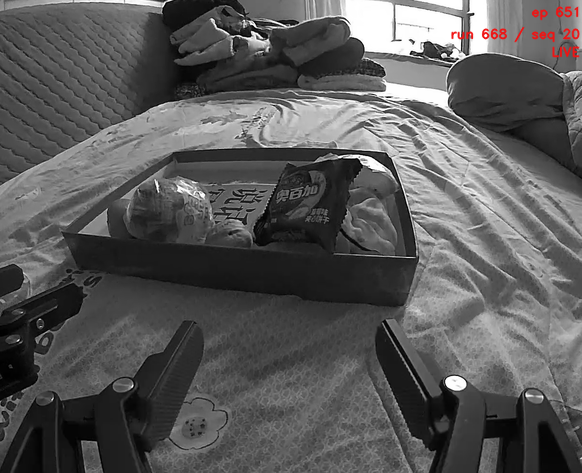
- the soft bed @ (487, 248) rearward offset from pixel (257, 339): 6 cm
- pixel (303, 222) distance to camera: 18 cm
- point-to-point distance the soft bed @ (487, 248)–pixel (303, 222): 17 cm
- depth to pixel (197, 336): 11 cm
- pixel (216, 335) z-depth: 16 cm
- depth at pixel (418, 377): 7 cm
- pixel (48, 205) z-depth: 35 cm
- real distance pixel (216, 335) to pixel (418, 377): 12 cm
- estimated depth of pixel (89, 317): 17 cm
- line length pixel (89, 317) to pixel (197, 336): 13 cm
